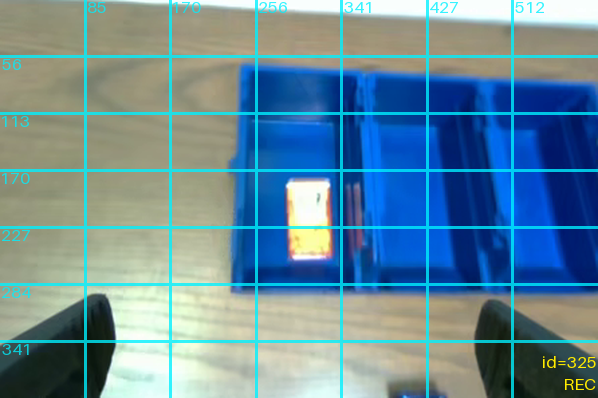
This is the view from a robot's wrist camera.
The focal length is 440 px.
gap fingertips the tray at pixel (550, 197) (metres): 0.40
